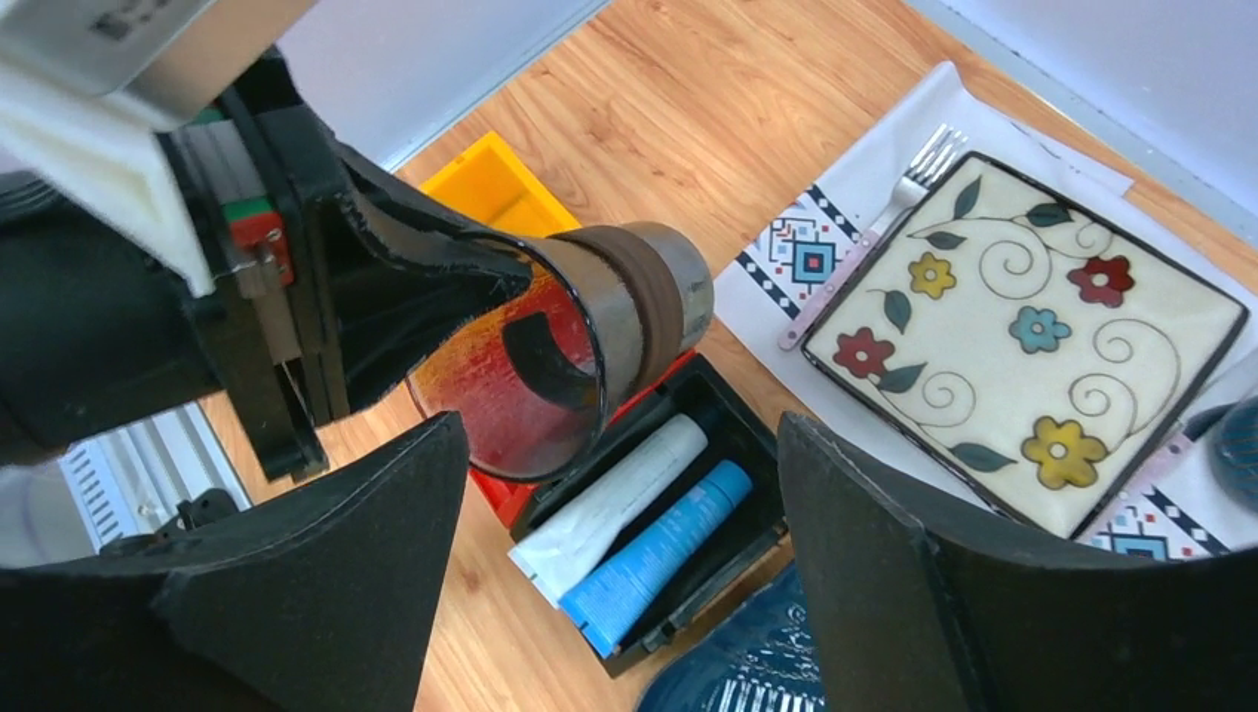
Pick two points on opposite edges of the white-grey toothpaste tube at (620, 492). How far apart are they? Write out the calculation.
Physical span ≈ 15.1 cm
Endpoints: (532, 581), (692, 420)
Span in pixels = sqrt((692 - 532)^2 + (581 - 420)^2) = 227 px
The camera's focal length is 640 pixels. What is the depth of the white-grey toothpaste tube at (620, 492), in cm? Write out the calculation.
Depth = focal length * physical span / span in pixels = 640 * 15.1 / 227 = 42.6 cm
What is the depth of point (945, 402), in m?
0.440
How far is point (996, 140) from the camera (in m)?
0.490
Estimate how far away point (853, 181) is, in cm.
50.0
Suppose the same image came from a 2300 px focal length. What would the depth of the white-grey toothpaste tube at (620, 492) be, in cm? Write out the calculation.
Depth = focal length * physical span / span in pixels = 2300 * 15.1 / 227 = 153.0 cm
